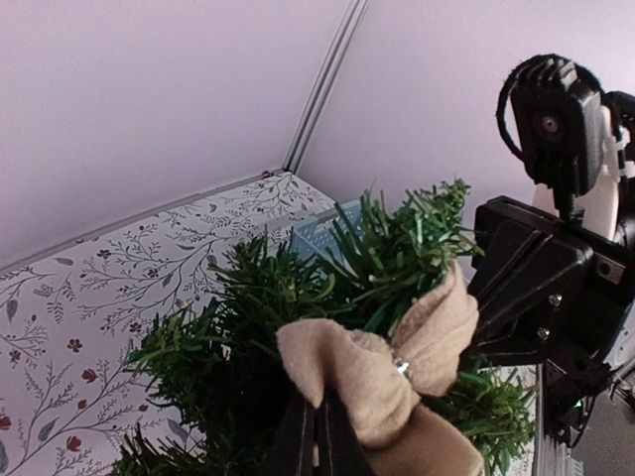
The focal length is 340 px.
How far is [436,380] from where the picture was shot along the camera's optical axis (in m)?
0.098

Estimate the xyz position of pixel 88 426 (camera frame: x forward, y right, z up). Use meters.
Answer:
(0.227, -0.206, -0.177)

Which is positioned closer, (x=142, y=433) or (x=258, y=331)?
(x=258, y=331)

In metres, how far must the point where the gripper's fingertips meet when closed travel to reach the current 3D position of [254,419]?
0.028

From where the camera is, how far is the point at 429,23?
22.99 inches

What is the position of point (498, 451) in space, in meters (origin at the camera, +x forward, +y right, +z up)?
(0.085, 0.061, -0.072)

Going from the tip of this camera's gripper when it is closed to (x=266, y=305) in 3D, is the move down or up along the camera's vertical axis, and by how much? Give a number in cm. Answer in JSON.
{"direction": "up", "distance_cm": 2.4}

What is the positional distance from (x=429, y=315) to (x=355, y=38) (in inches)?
29.09

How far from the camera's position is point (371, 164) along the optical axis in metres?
0.753

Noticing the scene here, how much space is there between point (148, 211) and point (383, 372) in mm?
520

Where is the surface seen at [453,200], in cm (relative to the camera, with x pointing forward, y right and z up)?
(12.4, 5.4, 1.3)

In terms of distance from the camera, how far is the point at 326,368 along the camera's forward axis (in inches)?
3.32

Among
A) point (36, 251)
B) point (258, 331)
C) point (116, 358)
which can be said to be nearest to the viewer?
point (258, 331)

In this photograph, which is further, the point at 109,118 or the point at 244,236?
the point at 244,236

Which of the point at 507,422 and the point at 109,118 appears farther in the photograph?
the point at 109,118

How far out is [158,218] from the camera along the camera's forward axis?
0.491 metres

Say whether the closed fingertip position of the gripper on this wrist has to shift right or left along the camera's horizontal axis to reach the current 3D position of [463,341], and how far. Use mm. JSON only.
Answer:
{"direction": "right", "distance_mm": 50}

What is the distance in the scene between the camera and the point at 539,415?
0.439m

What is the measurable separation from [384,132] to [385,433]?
0.705m

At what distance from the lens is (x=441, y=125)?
64.8 cm

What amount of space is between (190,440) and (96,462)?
94 mm

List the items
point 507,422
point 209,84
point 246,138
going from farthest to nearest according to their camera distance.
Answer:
point 246,138, point 209,84, point 507,422

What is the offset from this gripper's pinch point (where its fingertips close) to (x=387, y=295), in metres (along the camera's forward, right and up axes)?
(0.021, 0.025, 0.031)

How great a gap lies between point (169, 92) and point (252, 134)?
0.819 feet

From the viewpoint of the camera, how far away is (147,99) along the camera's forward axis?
39.1 centimetres

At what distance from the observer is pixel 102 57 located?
0.297 m

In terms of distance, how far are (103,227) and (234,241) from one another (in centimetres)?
20.8
